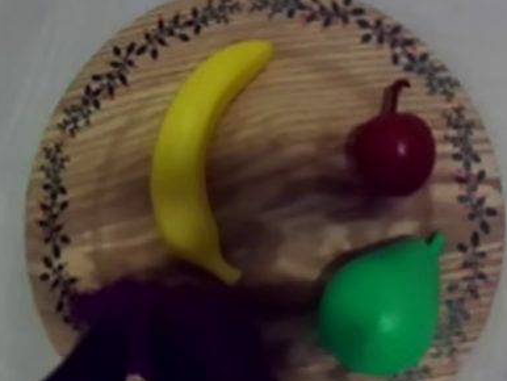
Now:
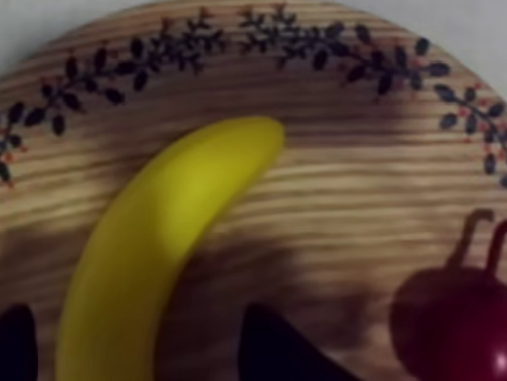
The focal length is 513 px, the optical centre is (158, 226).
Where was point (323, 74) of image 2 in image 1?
[293, 19]
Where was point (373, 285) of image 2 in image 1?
[332, 132]
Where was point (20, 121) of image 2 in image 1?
[133, 52]
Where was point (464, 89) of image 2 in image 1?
[374, 20]
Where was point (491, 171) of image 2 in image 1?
[397, 63]
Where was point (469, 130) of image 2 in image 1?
[380, 42]
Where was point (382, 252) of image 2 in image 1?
[336, 112]
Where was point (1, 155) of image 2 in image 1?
[122, 70]
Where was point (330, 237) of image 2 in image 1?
[304, 105]
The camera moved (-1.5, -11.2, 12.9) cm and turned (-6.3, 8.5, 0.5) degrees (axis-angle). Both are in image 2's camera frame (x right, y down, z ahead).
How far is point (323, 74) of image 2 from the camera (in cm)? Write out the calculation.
Match in image 1: (293, 19)
Lens distortion: too large to triangulate
Estimated depth ≈ 16.2 cm
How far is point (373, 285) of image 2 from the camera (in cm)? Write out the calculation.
Match in image 1: (332, 132)
Lens distortion: too large to triangulate
Estimated depth ≈ 17.0 cm
